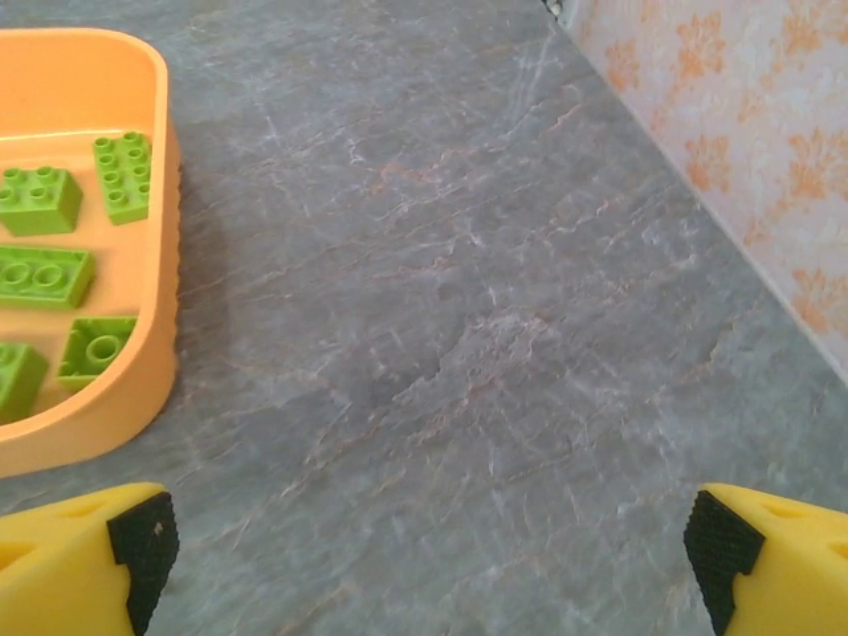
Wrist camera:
How far do I need to slide sideways to line up with the orange tub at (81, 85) in m? A rough figure will do. Just the number. Count right as positive.
-0.21
What's the distance between the gripper's fingertips and the lime green oblong brick at (40, 277) in m? A rough figure will do. Just the number.
0.26
find the forward offset of the orange tub from the fingertips along the gripper's pointing direction
(in m) A rough figure will do. Just the number.
0.27
In the camera on the hand, the orange tub is how much up or down from the gripper center line in m? A rough figure will do. Just the number. Positive means down.
-0.06
